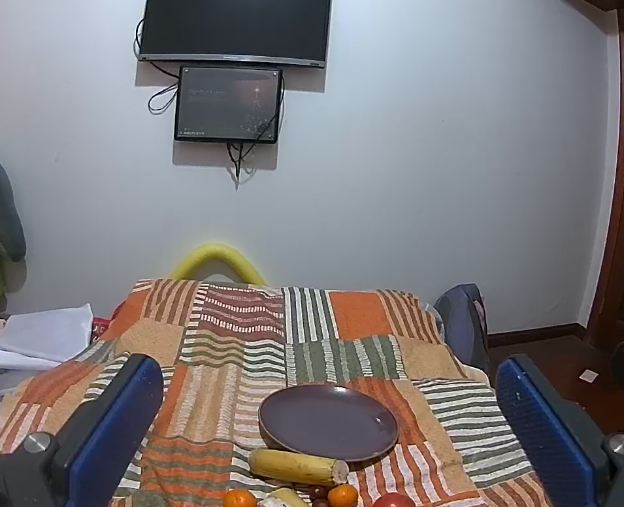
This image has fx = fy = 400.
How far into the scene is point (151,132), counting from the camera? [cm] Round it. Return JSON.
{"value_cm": 144}
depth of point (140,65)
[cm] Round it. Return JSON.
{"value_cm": 136}
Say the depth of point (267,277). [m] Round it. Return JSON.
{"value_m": 1.67}
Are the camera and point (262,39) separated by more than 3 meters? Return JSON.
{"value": false}
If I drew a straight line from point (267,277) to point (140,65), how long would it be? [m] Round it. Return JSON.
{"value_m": 1.02}
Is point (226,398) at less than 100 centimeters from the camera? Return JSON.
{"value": true}
